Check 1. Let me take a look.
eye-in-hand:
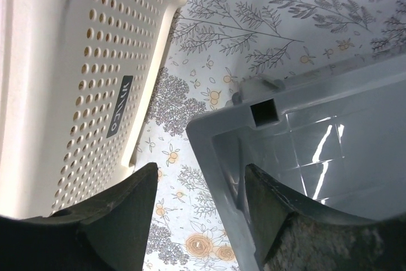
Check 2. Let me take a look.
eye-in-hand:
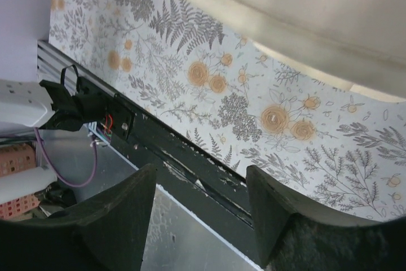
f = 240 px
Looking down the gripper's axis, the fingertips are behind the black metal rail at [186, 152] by 19 cm.
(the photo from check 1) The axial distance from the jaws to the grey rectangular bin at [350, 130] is 10 cm.
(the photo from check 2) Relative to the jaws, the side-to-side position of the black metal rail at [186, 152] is 3 cm left.
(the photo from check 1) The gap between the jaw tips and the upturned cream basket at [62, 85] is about 9 cm.
